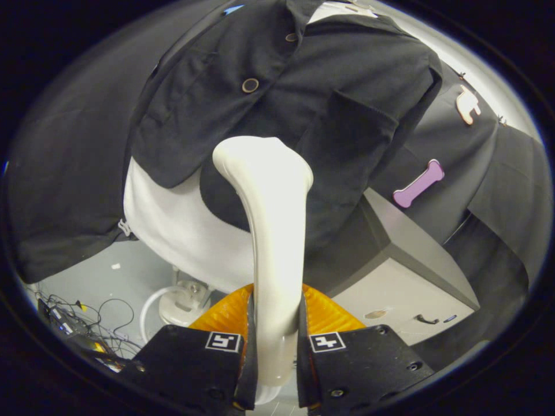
Q1. Say the depth of pixel [298, 118]. In cm, please. Format: JSON
A1. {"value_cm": 18.6}

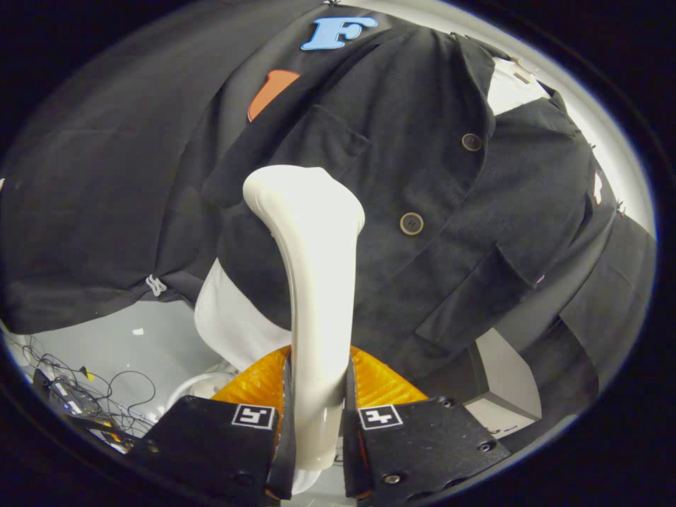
Q2. Say the depth of the flap pocket located at [486, 289]. In cm, please. Format: JSON
A2. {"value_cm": 20.4}

